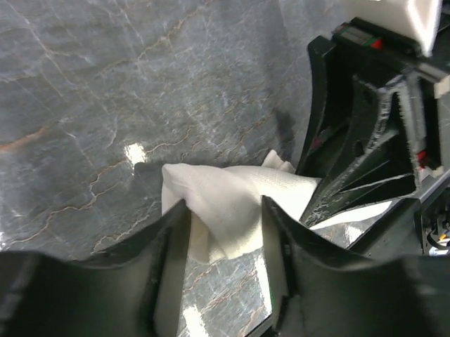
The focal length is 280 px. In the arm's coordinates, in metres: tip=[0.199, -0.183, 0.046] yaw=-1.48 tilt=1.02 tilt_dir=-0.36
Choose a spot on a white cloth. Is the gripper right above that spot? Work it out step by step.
White cloth: pixel (222, 196)
Going straight down, the gripper lands at: (226, 203)
Error right in the picture: about -0.004 m
Error up in the picture: about 0.004 m
Picture right, in the arm's axes = (cos(yaw), sin(yaw)) = (cos(-1.48), sin(-1.48)) = (0.091, -0.996)
Picture up, in the arm's axes = (-sin(yaw), cos(yaw)) = (0.996, 0.091)
Move = error right * picture right + error up * picture up = -0.004 * (0.091, -0.996) + 0.004 * (0.996, 0.091) = (0.004, 0.004) m
Goal = tip + move = (0.199, -0.183) + (0.004, 0.004) = (0.203, -0.179) m
Distance to move = sqrt(0.004^2 + 0.004^2) = 0.006 m
Lined up (within 0.02 m)? 0.006 < 0.02, so yes
